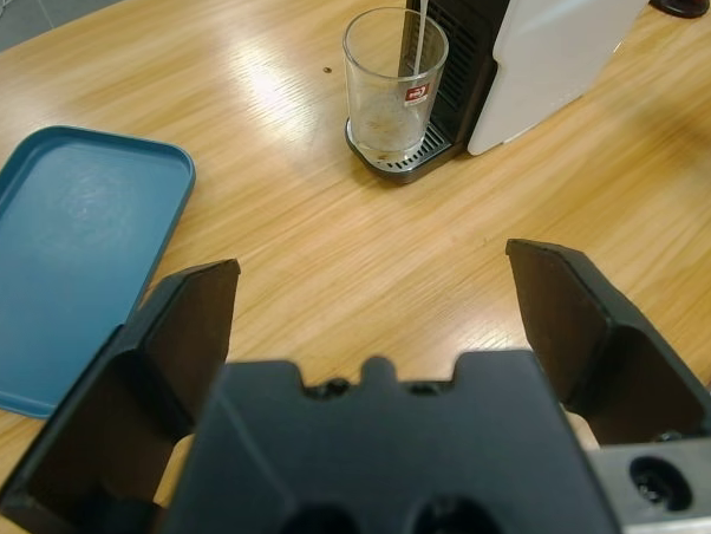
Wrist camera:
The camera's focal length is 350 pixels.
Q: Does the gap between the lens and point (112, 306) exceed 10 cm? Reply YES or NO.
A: YES.
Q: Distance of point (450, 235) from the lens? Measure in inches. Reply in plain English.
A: Seen from the camera, point (450, 235) lies at a depth of 12.2 in.
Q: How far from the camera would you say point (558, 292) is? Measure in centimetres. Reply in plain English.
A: Looking through the camera, point (558, 292) is about 9.0 cm away.
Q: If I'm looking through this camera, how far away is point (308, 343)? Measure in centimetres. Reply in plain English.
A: Point (308, 343) lies at roughly 26.9 cm from the camera.
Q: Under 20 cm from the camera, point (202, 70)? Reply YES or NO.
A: NO.
